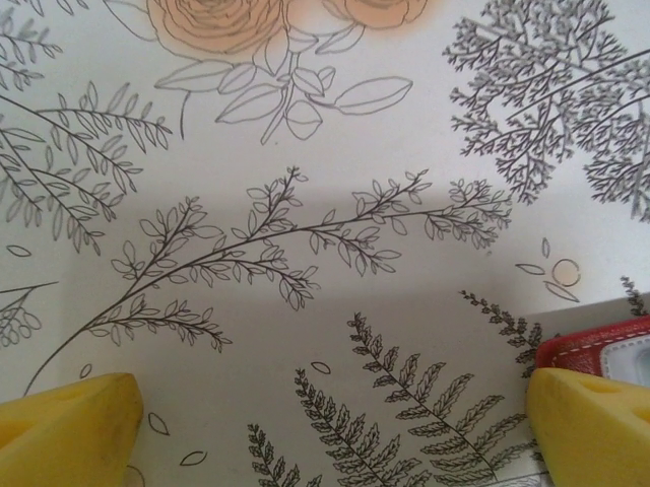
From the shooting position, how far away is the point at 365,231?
100 millimetres

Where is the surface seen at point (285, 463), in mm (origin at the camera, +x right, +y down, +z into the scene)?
(-11, 55, 99)

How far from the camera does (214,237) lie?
9.9cm

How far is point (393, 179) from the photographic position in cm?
10.1

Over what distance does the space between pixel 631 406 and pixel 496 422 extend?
3.7cm

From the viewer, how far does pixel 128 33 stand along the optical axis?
0.323 ft

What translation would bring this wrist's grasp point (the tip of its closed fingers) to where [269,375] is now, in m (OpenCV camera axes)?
(-0.017, -0.001, 0.005)

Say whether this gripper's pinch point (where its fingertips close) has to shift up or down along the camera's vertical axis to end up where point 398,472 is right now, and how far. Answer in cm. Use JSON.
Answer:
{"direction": "down", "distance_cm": 2.4}

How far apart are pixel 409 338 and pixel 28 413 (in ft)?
0.266

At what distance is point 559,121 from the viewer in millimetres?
103

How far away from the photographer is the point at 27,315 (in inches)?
3.81

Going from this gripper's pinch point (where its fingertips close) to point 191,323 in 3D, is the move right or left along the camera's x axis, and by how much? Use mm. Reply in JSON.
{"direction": "left", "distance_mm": 36}

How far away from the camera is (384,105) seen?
10.1 cm

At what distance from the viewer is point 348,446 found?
0.100 m

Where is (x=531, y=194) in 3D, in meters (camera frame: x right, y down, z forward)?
(0.053, -0.013, 0.102)

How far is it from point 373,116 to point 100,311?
0.277ft

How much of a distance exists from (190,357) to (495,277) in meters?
0.080

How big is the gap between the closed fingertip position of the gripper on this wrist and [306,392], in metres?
0.010

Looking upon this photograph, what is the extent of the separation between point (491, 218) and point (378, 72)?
4.8 cm

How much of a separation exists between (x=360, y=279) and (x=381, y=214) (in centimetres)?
1.7

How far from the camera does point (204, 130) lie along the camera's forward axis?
0.099m

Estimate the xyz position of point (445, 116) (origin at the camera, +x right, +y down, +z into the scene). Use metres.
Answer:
(0.030, -0.033, 0.102)
